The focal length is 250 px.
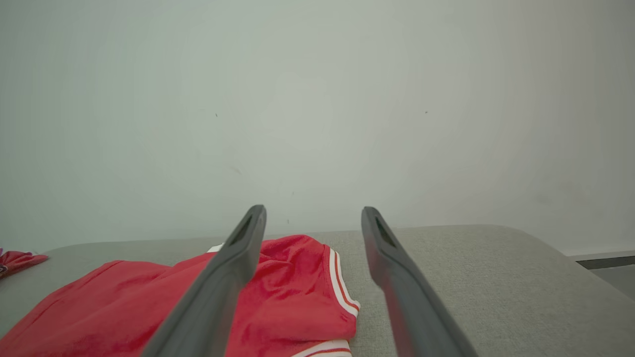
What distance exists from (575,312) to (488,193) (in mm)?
473

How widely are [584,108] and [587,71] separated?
0.089 metres

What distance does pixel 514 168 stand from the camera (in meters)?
0.636

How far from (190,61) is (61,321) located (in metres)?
0.570

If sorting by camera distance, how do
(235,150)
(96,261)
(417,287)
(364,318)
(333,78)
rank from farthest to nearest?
(235,150) → (333,78) → (96,261) → (364,318) → (417,287)

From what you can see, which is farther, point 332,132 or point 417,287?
point 332,132

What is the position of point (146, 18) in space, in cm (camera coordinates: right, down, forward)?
(-41.4, -38.9, 58.3)

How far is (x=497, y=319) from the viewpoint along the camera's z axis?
9.74 inches

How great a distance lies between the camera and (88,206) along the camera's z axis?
779 millimetres

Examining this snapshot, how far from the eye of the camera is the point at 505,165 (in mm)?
635

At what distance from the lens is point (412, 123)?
24.31 inches

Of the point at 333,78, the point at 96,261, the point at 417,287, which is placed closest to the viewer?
the point at 417,287

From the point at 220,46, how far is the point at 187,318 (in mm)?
668

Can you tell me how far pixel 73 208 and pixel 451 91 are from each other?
1.193 m

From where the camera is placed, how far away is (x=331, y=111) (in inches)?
24.54

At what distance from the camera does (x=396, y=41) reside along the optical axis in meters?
0.560

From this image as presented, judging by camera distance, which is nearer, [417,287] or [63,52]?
[417,287]

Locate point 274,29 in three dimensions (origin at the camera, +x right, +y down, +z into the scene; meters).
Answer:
(-0.097, -0.346, 0.571)

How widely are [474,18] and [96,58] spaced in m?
0.934

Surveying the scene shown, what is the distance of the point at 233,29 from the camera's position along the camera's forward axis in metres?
0.577

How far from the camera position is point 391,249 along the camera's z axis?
0.079 m

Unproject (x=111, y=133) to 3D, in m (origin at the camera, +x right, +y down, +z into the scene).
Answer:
(-0.582, -0.125, 0.688)

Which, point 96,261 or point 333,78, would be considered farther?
point 333,78
